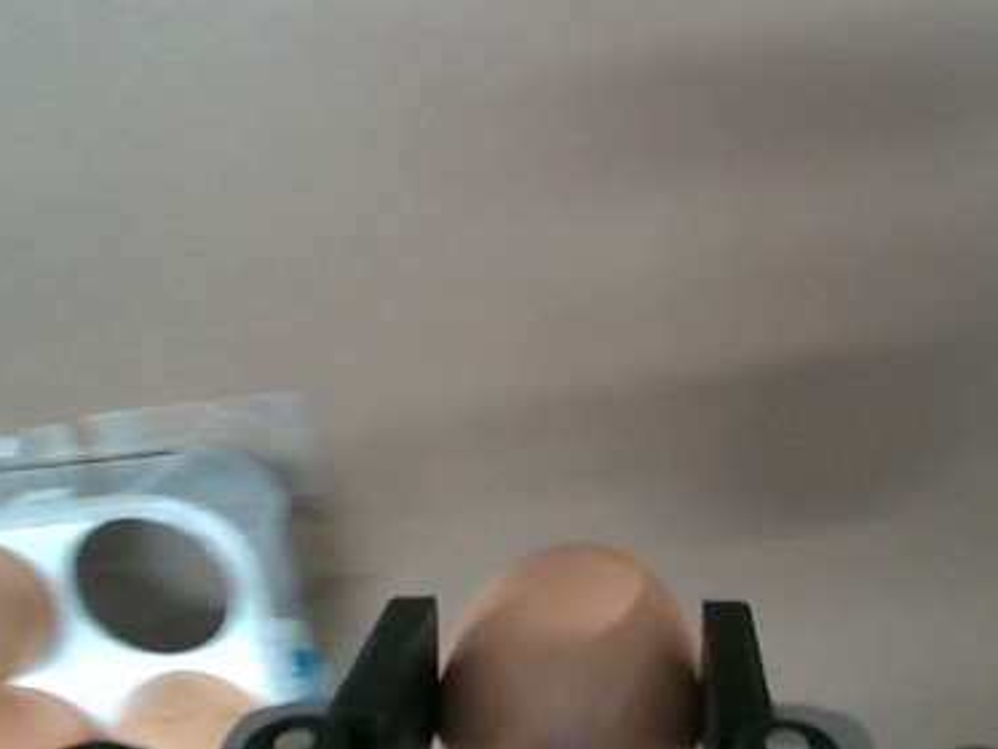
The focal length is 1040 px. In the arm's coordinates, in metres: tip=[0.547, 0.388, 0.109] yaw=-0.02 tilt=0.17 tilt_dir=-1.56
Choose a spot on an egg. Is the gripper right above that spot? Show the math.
Egg: pixel (571, 667)
Where the gripper would land: (572, 659)
Offset right in the picture ~ 0.001 m
Offset up in the picture ~ 0.009 m
Picture right, in the arm's axes = (cos(yaw), sin(yaw)) = (cos(-0.02), sin(-0.02)) = (1.000, -0.020)
Picture up, in the arm's axes = (-sin(yaw), cos(yaw)) = (0.020, 1.000)
Move = offset right * picture right + offset up * picture up = 0.001 * (1.000, -0.020) + 0.009 * (0.020, 1.000) = (0.001, 0.009) m
Goal = tip + move = (0.547, 0.388) + (0.001, 0.009) = (0.548, 0.397) m
Distance to move = sqrt(0.001**2 + 0.009**2) = 0.009 m
Lined up (within 0.02 m)? 0.009 < 0.02, so yes
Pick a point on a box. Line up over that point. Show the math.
Box: pixel (279, 560)
Where the gripper would land: (572, 659)
Offset right in the picture ~ -0.082 m
Offset up in the picture ~ -0.041 m, after correcting for the viewing angle (in raw pixels, the point is above the landing spot)
Picture right, in the arm's axes = (cos(yaw), sin(yaw)) = (cos(-0.02), sin(-0.02)) = (1.000, -0.020)
Picture up, in the arm's axes = (-sin(yaw), cos(yaw)) = (0.020, 1.000)
Move = offset right * picture right + offset up * picture up = -0.082 * (1.000, -0.020) + (-0.041) * (0.020, 1.000) = (-0.083, -0.039) m
Goal = tip + move = (0.547, 0.388) + (-0.083, -0.039) = (0.464, 0.349) m
Distance to move = sqrt((-0.083)**2 + (-0.039)**2) = 0.092 m
Lined up to begin with (within 0.02 m)? 0.092 >= 0.02, so no
